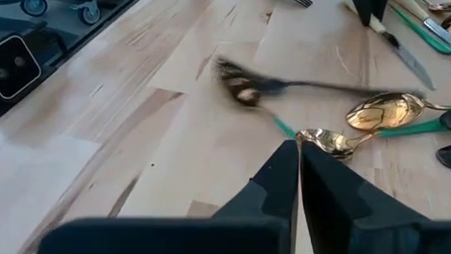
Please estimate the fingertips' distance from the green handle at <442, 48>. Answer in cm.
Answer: 33.8 cm
